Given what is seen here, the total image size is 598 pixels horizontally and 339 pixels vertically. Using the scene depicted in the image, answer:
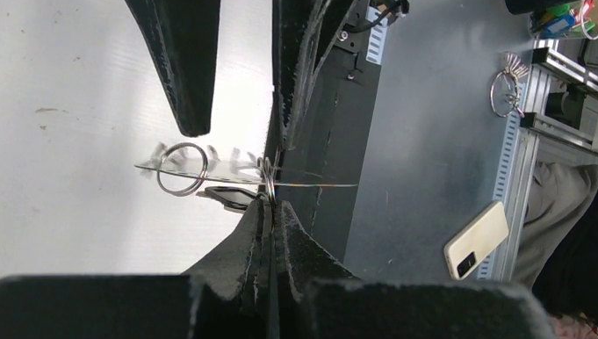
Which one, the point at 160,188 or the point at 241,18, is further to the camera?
the point at 241,18

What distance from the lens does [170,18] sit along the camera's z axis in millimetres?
101

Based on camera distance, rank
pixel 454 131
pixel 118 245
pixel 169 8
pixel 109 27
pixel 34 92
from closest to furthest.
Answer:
pixel 169 8 → pixel 34 92 → pixel 109 27 → pixel 118 245 → pixel 454 131

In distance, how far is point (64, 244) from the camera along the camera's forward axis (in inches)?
14.09

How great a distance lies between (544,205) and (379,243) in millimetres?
495

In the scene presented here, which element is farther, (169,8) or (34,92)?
(34,92)

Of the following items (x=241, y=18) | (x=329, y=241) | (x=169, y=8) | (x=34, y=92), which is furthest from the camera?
(x=329, y=241)

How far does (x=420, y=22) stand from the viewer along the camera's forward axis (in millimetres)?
577

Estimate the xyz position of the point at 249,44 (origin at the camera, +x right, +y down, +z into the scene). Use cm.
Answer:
(-5.7, -14.5, 43.5)

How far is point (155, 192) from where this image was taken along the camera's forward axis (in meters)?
0.40

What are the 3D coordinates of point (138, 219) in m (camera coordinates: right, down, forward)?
(-0.169, 0.052, 0.392)

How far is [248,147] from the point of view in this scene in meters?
0.45

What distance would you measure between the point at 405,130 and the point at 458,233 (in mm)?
226

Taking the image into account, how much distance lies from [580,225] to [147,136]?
3.143 feet

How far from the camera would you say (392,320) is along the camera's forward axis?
0.03 metres

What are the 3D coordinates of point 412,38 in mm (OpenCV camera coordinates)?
(168, -196, 572)

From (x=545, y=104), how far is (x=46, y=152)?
2.841 feet

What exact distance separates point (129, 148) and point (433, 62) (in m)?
0.47

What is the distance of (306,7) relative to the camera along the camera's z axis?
3.60 inches

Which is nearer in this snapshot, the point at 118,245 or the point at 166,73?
the point at 166,73

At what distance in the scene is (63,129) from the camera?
0.35 metres

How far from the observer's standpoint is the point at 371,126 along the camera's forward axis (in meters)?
0.55

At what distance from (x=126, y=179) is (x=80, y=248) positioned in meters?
0.08
